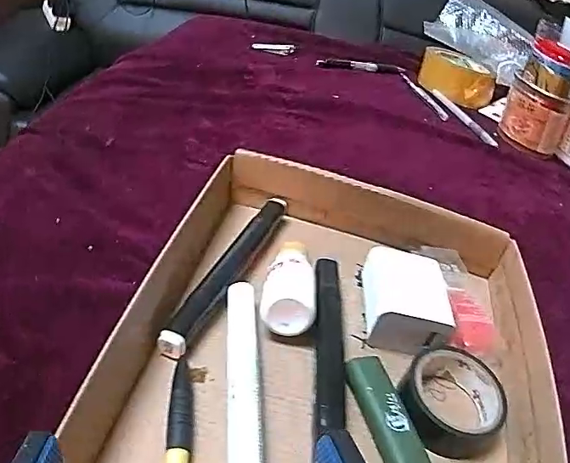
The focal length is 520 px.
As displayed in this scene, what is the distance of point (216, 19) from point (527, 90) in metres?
0.46

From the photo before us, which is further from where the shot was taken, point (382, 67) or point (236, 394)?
point (382, 67)

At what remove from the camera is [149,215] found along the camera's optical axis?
0.32m

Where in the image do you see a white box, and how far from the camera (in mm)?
(406,297), 269 mm

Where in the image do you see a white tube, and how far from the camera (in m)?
(245, 416), 0.205 m

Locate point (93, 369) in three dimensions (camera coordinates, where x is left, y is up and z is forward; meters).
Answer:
(0.071, -0.052, 0.182)

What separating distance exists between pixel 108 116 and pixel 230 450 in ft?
1.05

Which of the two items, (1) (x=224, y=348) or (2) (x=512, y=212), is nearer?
(1) (x=224, y=348)

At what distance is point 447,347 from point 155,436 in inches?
6.01

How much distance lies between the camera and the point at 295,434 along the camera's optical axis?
21.7cm

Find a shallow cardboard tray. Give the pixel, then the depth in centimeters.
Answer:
(533, 331), 26.5 centimeters

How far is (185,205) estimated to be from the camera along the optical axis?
34.0 centimetres

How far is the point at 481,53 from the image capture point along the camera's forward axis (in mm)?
1348

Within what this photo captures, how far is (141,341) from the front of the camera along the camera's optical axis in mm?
225

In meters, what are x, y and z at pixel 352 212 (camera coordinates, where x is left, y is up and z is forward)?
(-0.044, 0.013, 0.343)

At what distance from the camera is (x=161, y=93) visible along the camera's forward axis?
479mm

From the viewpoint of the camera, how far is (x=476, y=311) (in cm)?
29.4

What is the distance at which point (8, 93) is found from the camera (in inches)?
43.48

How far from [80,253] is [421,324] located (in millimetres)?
191

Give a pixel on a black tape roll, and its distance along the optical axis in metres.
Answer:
[457,403], 0.252 metres

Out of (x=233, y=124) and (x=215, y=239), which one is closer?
(x=215, y=239)

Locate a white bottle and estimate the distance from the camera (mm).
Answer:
(287, 289), 252 mm

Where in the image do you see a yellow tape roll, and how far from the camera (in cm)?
(457, 76), 64.3 cm
